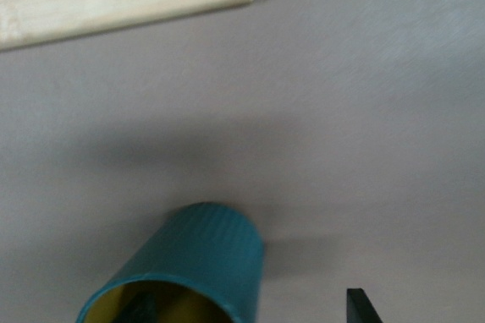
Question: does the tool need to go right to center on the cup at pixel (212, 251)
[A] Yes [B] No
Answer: [B]

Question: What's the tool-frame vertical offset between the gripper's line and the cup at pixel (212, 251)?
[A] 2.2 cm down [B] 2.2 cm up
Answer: [B]

